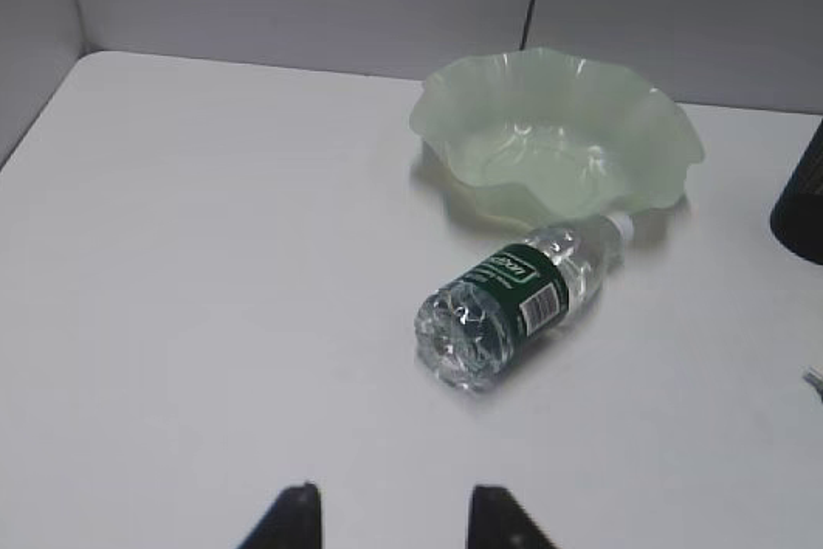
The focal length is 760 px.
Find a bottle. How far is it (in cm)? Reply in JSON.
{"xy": [510, 300], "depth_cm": 43.4}
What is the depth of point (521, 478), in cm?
42.2
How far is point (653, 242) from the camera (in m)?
0.571
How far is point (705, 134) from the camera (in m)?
0.677
